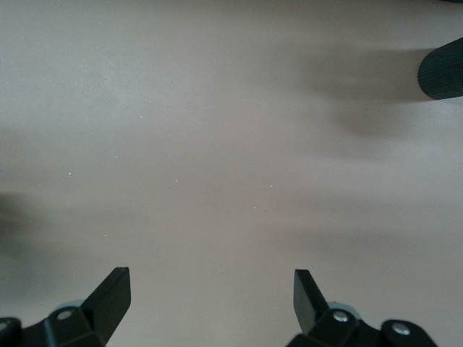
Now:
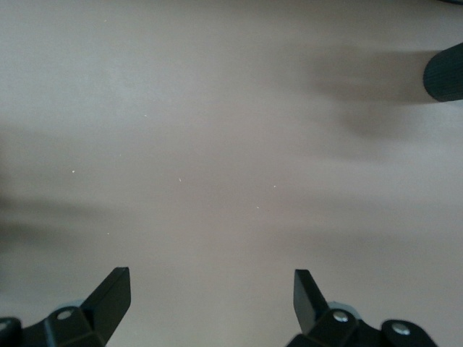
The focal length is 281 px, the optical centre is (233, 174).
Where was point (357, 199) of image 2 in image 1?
[354, 198]
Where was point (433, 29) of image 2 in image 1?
[427, 27]
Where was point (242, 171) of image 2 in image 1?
[238, 171]
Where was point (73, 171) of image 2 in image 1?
[70, 173]
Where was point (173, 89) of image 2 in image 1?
[169, 90]
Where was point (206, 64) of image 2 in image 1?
[201, 65]
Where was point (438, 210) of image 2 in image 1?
[436, 208]
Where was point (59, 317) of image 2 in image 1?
on the gripper
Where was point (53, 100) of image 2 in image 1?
[49, 103]
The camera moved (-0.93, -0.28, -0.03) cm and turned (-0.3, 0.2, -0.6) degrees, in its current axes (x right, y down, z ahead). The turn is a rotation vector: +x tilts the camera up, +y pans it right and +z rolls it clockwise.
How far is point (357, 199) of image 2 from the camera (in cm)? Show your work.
Match in image 1: (354, 198)
Lens distortion: small
Corrected for the turn = (354, 198) rotated by (0.3, -0.2, 0.6) degrees = (353, 198)
Parallax in x = 353 - 357 = -4 px, too small to triangulate
Depth ~ 56.8 cm
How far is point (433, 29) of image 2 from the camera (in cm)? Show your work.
Match in image 1: (427, 27)
Lens distortion: small
Corrected for the turn = (427, 27) rotated by (0.3, -0.2, 0.6) degrees = (428, 28)
Parallax in x = 428 - 433 = -5 px, too small to triangulate
Depth ~ 51.2 cm
